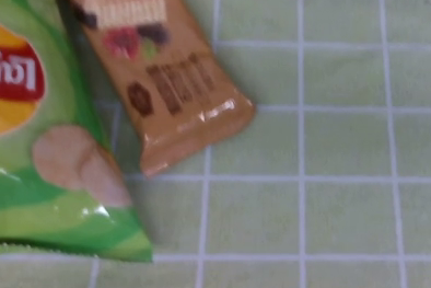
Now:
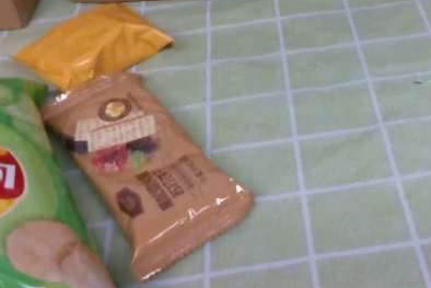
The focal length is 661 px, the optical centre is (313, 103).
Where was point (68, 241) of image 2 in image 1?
[86, 146]
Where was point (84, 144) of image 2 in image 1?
[94, 17]
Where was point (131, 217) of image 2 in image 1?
[142, 115]
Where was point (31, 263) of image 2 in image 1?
[54, 172]
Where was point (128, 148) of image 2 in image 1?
[138, 33]
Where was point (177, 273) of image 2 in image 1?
[180, 170]
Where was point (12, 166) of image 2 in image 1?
[32, 62]
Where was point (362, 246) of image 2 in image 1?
[347, 174]
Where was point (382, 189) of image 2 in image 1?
[374, 119]
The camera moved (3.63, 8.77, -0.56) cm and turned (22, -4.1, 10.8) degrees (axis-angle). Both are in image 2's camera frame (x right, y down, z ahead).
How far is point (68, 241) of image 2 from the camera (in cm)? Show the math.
In image 1: (86, 146)
Lens distortion: small
With the camera's turn undone = (86, 146) rotated by (-22, 4.1, -10.8) degrees = (153, 460)
Shift in y = 460 - 241 = 219 px
Pixels from centre = 460 - 103 = 357 px
Depth = (focal length * move down - pixels from centre * move ahead) / shift = (661 * 8.77 - 357 * (-0.56)) / 219 = (5796.97 - (-199.92)) / 219 = 5996.89 / 219 = 27.4 cm
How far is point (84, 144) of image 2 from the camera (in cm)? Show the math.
In image 1: (94, 17)
Lens distortion: small
With the camera's turn undone = (94, 17) rotated by (-22, 4.1, -10.8) degrees = (151, 312)
Shift in y = 312 - 144 = 168 px
Pixels from centre = 312 - 103 = 209 px
Depth = (focal length * move down - pixels from centre * move ahead) / shift = (661 * 8.77 - 209 * (-0.56)) / 168 = (5796.97 - (-117.04)) / 168 = 5914.01 / 168 = 35.2 cm
